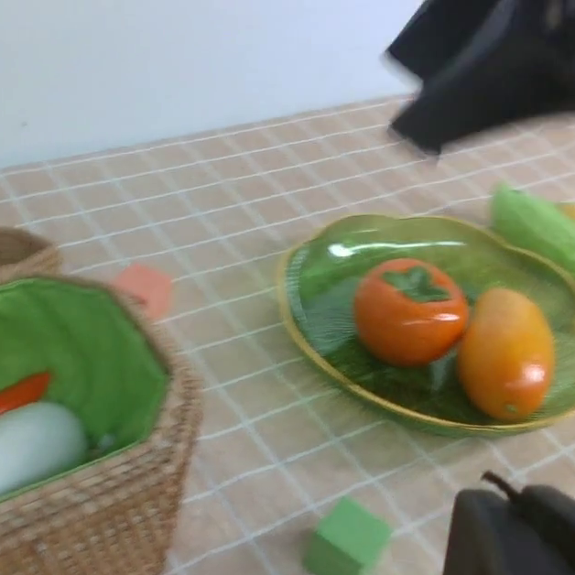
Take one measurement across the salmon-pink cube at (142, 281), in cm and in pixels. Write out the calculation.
Physical span: about 4.4 cm
Opposite edges: (126, 267), (169, 306)
Span in the image = sqrt((169 - 126)^2 + (306 - 267)^2) = 58 px
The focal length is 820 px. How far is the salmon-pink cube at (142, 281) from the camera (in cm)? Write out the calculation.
Distance from the camera = focal length * physical span / span in the image = 820 * 4.4 / 58 = 62.2 cm
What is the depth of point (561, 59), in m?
0.259
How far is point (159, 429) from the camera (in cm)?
39.1
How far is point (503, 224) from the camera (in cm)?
74.9
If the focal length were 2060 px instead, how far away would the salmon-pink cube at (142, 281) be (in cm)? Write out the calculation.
Distance from the camera = focal length * physical span / span in the image = 2060 * 4.4 / 58 = 156.3 cm
